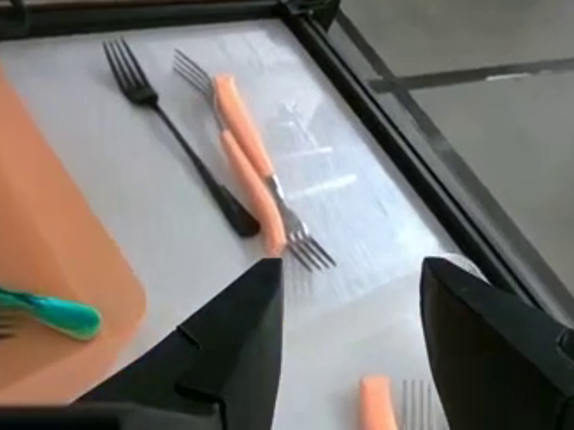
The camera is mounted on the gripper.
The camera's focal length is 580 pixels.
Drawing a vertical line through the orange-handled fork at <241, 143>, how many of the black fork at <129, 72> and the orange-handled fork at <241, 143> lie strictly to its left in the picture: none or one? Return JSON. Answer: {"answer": "one"}
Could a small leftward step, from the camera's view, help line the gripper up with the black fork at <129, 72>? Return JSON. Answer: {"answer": "yes"}
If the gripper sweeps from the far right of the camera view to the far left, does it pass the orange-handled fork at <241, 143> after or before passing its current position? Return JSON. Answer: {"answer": "after"}
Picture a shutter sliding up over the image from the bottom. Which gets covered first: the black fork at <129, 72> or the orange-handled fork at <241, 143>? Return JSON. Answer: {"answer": "the orange-handled fork"}
